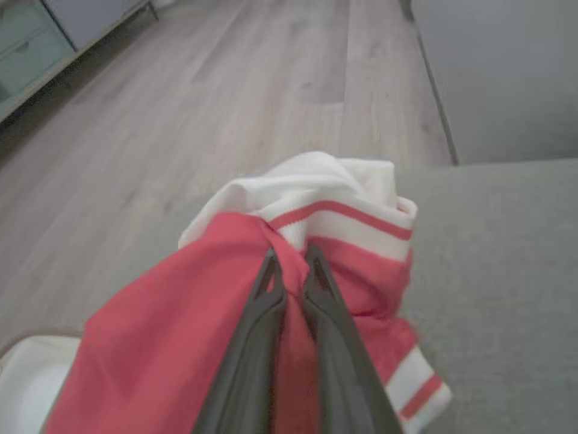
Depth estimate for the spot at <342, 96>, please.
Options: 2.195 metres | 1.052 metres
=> 1.052 metres
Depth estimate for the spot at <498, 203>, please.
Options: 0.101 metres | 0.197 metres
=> 0.197 metres
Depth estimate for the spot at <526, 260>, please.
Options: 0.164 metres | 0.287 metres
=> 0.164 metres
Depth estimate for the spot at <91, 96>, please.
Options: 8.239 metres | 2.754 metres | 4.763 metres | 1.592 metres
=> 1.592 metres
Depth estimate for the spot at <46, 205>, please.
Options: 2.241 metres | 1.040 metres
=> 1.040 metres
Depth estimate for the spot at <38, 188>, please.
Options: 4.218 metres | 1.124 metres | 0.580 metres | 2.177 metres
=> 1.124 metres
